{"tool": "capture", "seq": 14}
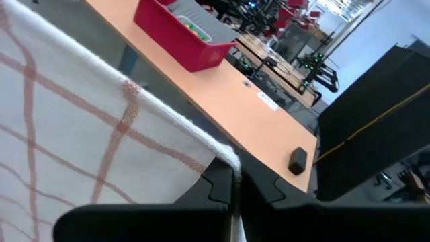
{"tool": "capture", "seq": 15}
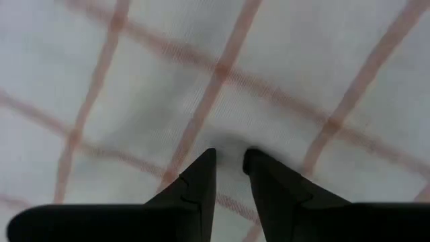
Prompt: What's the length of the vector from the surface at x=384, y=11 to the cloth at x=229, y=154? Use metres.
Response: Approx. 0.09 metres.

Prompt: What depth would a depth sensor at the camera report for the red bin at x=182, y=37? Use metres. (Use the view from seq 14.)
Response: Approx. 1.31 metres.

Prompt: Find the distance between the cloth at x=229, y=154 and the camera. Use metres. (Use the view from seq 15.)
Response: Approx. 0.11 metres.

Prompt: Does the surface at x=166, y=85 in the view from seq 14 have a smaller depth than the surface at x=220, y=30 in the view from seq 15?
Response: Nope.

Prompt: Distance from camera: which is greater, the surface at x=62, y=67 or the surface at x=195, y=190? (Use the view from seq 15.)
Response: The surface at x=62, y=67.

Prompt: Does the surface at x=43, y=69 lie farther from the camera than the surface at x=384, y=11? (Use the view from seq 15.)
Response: Yep.

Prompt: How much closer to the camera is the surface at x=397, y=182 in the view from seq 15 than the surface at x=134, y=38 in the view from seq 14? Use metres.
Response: 1.22 metres.

